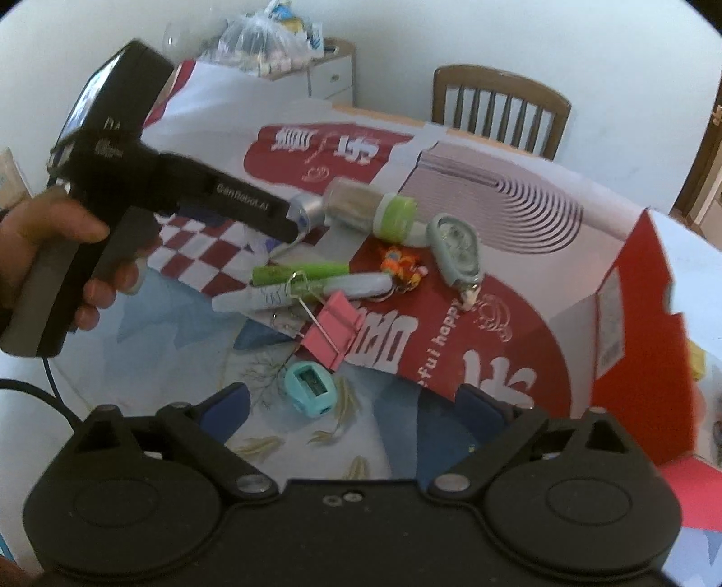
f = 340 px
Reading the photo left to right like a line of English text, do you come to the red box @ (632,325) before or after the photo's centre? after
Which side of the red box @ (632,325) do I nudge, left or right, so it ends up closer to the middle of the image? right
